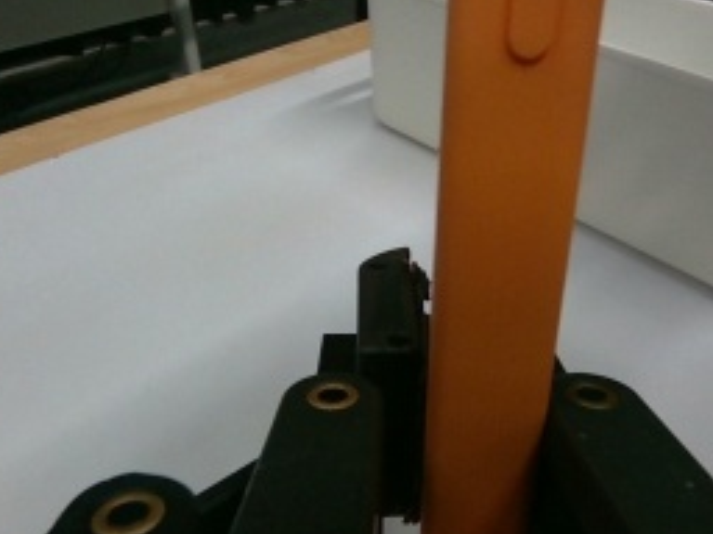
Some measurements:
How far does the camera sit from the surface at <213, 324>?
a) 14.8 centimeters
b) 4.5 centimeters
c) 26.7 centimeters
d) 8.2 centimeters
c)
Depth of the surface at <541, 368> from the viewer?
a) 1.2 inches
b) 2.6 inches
b)
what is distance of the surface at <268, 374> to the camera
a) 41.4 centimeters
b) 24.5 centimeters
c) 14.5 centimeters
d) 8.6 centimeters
b)
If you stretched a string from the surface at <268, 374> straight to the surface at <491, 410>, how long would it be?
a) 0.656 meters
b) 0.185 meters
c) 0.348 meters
b)
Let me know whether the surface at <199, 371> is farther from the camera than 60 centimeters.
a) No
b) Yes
a)
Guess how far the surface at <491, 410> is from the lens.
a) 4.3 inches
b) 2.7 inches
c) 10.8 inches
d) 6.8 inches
b)
